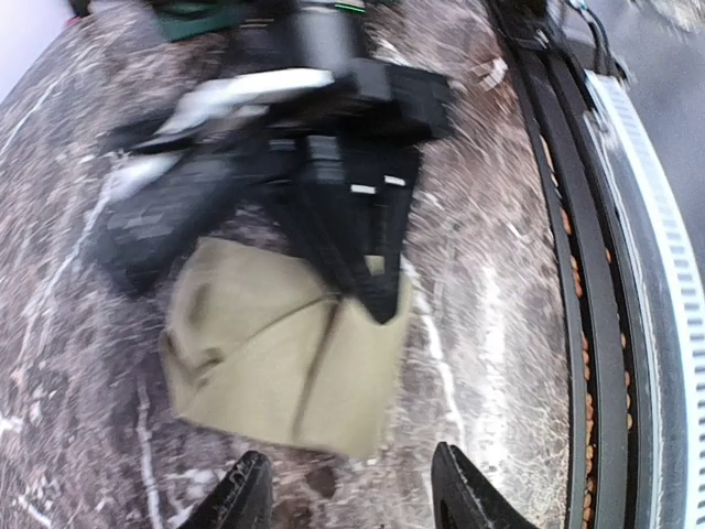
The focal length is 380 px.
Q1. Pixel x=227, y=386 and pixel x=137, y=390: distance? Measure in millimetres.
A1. Taking depth into account, pixel x=227, y=386 and pixel x=137, y=390 are 67 mm apart.

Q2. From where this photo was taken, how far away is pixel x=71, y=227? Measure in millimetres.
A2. In this image, the depth of pixel x=71, y=227 is roughly 249 mm.

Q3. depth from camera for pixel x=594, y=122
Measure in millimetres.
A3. The camera is separated from pixel x=594, y=122 by 253 mm.

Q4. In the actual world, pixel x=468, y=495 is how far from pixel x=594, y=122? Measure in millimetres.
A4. Going straight from pixel x=468, y=495 to pixel x=594, y=122 covers 312 mm.

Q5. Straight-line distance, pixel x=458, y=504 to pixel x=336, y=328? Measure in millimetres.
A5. The direct distance between pixel x=458, y=504 and pixel x=336, y=328 works out to 110 mm.

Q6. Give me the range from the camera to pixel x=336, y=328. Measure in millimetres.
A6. The estimated depth of pixel x=336, y=328 from the camera is 170 mm.

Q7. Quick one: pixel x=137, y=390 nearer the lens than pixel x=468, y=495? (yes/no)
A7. No

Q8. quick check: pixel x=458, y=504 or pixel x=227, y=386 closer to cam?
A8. In the depth comparison of pixel x=458, y=504 and pixel x=227, y=386, the closer one is pixel x=458, y=504.

